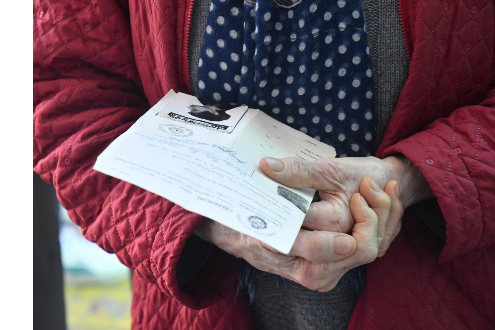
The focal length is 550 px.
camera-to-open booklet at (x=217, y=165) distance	483 mm
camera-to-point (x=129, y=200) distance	560 mm
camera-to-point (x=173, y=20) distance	560 mm
